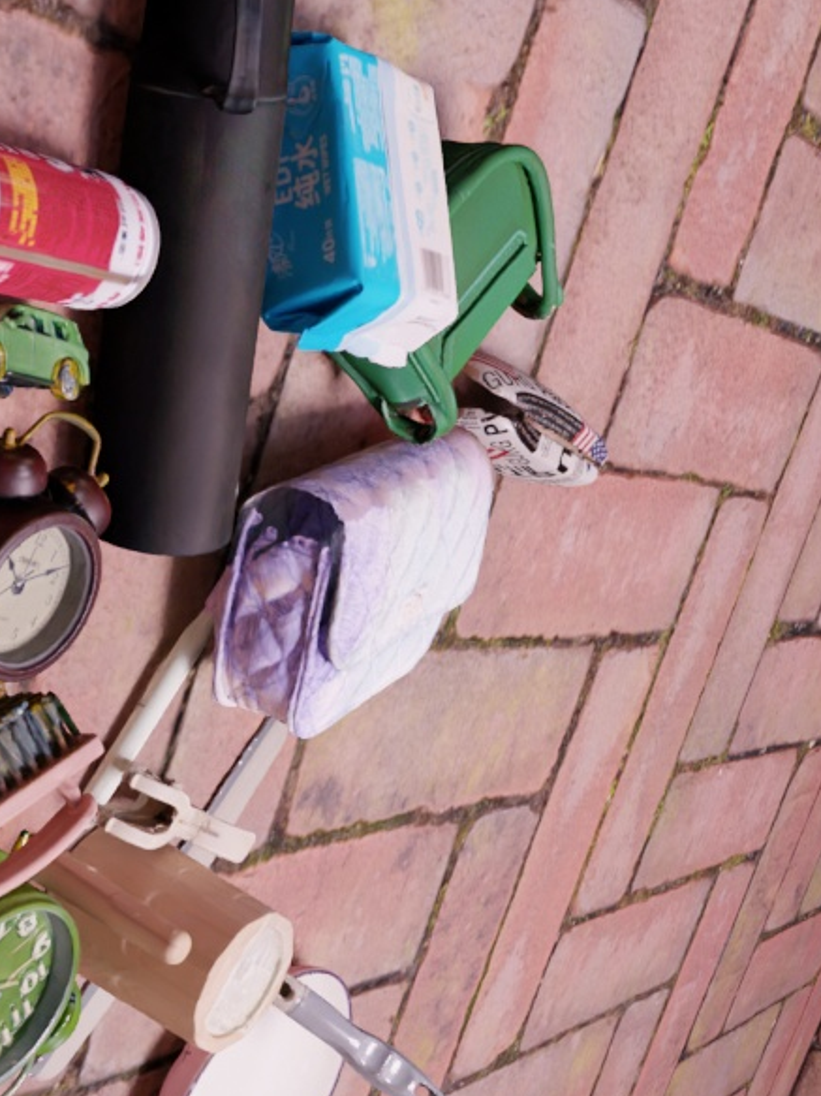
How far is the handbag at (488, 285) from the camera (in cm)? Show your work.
Edges: (536, 152), (390, 429)
Physical size ≈ 15.7 cm
Size in the image = √((536 − 390)² + (429 − 152)²) = 313 px
Focal length ≈ 1720 px
Depth = focal length × physical size ÷ size in the image = 1720 × 15.7 ÷ 313 = 86.3 cm
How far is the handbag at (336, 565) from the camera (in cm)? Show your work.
Edges: (468, 433), (223, 705)
Physical size ≈ 19.1 cm
Size in the image = √((468 − 223)² + (705 − 433)²) = 366 px
Depth = focal length × physical size ÷ size in the image = 1720 × 19.1 ÷ 366 = 89.8 cm
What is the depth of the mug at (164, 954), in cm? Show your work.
Edges: (50, 864), (270, 1001)
Physical size ≈ 13.0 cm
Size in the image = √((270 − 50)² + (1001 − 864)²) = 259 px
Depth = focal length × physical size ÷ size in the image = 1720 × 13.0 ÷ 259 = 86.3 cm
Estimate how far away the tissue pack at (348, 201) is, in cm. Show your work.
Edges: (386, 61), (354, 357)
Physical size ≈ 13.2 cm
Size in the image = √((386 − 354)² + (357 − 61)²) = 298 px
Depth = focal length × physical size ÷ size in the image = 1720 × 13.2 ÷ 298 = 76.2 cm
